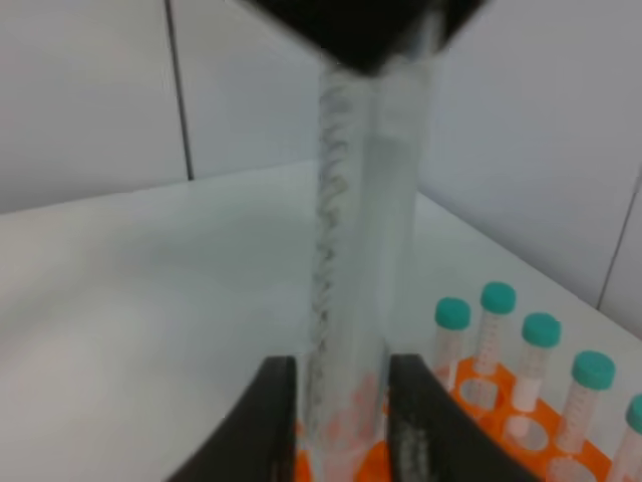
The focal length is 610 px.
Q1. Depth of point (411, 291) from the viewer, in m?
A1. 0.605

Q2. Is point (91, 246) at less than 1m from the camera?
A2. yes

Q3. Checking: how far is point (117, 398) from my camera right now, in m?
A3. 0.463

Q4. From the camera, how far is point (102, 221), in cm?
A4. 68.6

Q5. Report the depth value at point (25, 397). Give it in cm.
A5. 45.8

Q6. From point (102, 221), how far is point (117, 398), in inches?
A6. 11.0

